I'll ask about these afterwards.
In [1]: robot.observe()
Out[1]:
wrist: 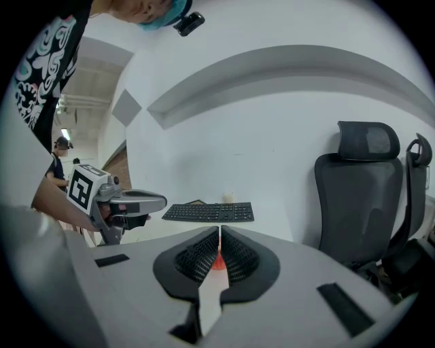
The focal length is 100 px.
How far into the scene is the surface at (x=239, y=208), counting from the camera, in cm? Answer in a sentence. I'd say 46 centimetres.
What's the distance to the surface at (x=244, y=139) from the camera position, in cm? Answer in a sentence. Its depth is about 51 centimetres.
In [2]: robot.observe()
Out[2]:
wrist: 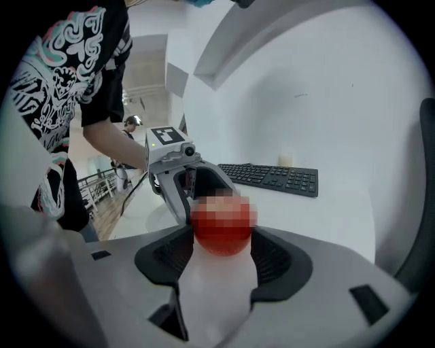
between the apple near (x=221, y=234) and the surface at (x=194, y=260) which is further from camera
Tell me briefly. the surface at (x=194, y=260)
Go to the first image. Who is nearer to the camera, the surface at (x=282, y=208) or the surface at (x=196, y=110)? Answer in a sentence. The surface at (x=282, y=208) is closest.
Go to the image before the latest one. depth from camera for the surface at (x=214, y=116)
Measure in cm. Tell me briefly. 57 centimetres, roughly.
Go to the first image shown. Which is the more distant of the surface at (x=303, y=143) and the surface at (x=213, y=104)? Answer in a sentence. That would be the surface at (x=213, y=104).
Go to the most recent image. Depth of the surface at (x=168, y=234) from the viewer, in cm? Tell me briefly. Estimated at 8 centimetres.
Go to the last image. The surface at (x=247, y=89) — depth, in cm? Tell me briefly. Estimated at 44 centimetres.
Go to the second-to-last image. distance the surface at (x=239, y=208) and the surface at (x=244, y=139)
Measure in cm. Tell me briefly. Around 35 centimetres, point to point.
